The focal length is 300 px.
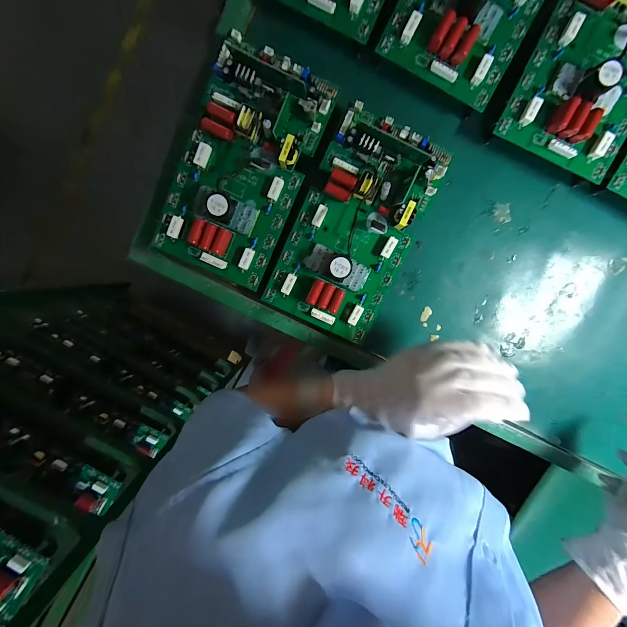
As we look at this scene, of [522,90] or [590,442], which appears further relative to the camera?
[590,442]

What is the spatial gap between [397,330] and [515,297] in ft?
0.478

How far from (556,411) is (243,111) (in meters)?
0.507

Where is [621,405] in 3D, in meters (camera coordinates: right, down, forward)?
(0.391, 0.117, 0.377)

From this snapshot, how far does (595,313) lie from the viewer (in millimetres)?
365

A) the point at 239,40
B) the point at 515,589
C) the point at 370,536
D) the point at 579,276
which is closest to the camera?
the point at 370,536

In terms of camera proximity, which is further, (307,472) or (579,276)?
(579,276)

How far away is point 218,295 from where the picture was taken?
356 millimetres

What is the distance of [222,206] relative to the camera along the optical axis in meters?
0.293

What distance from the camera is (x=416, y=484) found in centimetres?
23.8

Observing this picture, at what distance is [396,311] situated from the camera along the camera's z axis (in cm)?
36.9

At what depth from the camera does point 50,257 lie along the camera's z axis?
124.9 centimetres

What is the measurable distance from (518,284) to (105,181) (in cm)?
166.9

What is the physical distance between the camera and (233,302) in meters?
0.357

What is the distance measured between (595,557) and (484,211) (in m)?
0.376

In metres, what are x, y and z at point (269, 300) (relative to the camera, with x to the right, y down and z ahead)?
(-0.050, -0.015, 0.334)

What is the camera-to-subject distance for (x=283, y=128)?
1.007ft

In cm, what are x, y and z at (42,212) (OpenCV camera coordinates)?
(-111.9, -41.6, 123.2)

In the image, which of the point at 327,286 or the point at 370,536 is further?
the point at 327,286

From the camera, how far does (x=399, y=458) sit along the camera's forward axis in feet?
0.815

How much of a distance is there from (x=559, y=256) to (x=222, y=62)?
425mm

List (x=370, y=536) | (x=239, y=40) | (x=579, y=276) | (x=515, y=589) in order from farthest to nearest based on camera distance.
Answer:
(x=579, y=276) > (x=239, y=40) > (x=515, y=589) > (x=370, y=536)

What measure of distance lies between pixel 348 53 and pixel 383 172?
133 millimetres
